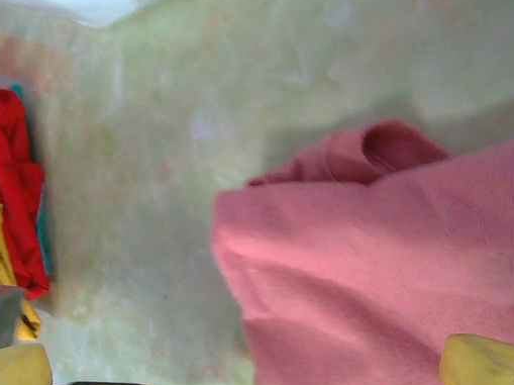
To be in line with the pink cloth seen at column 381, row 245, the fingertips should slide 0.041m to the right.
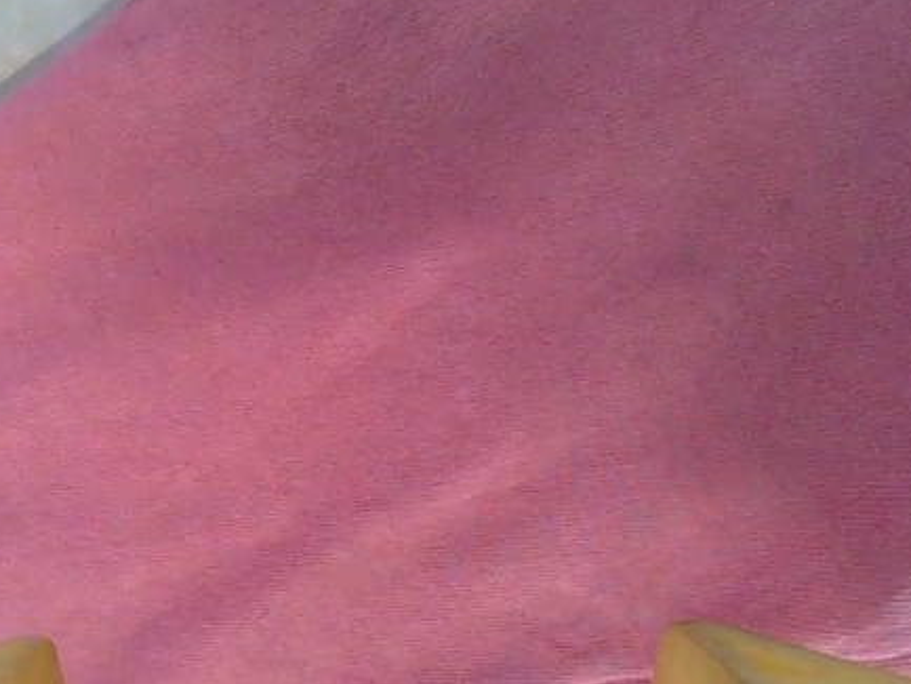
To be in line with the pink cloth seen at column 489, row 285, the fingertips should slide 0.021m to the right.
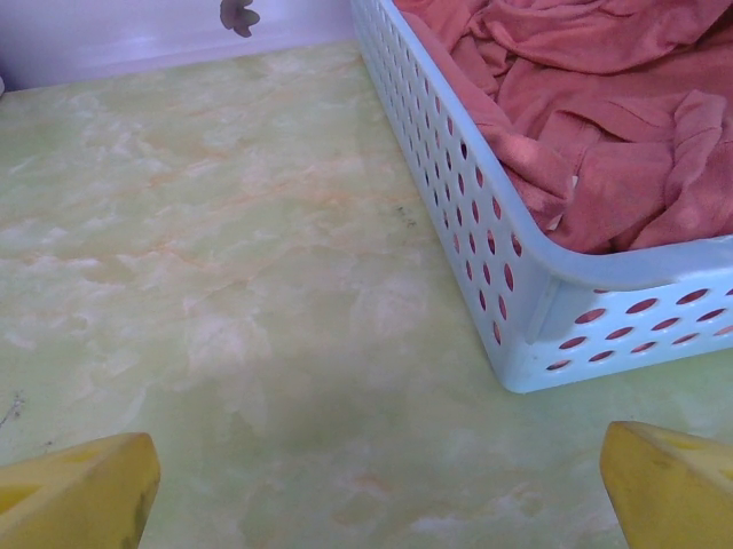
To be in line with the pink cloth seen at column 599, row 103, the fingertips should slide 0.130m to the right.
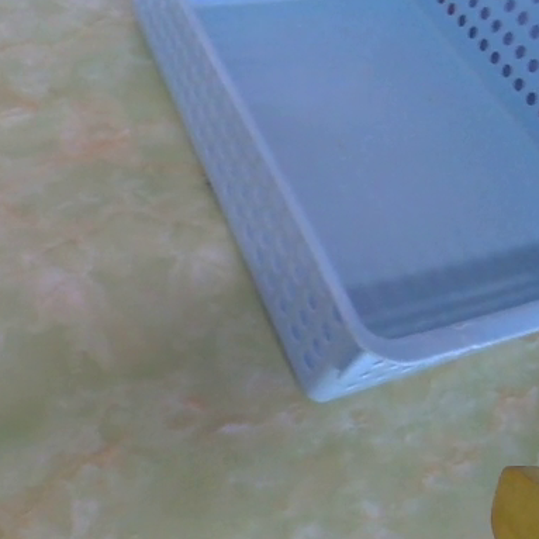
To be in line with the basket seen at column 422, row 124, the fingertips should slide 0.143m to the right.
